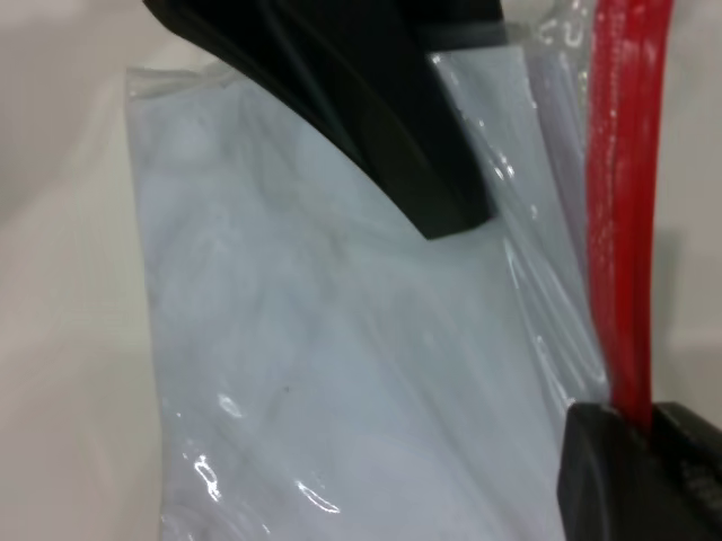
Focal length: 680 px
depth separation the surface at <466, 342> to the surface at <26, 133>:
4 inches
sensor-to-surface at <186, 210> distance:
12 inches
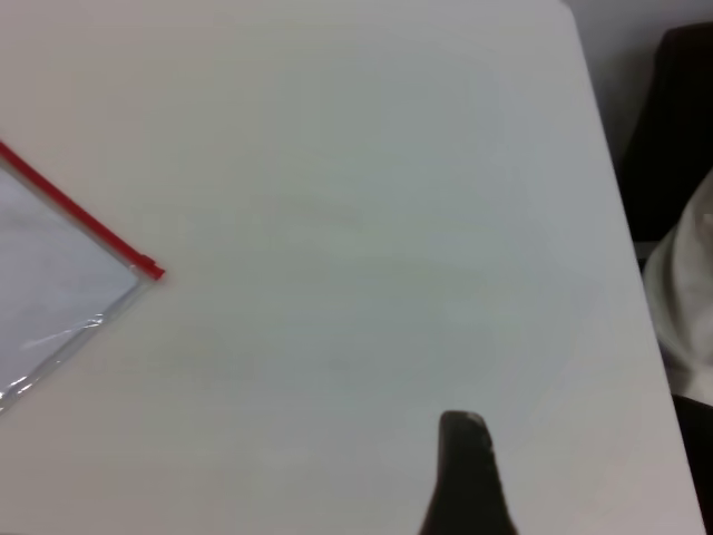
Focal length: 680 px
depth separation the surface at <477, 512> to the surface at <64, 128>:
20 inches
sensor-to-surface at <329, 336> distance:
20 inches
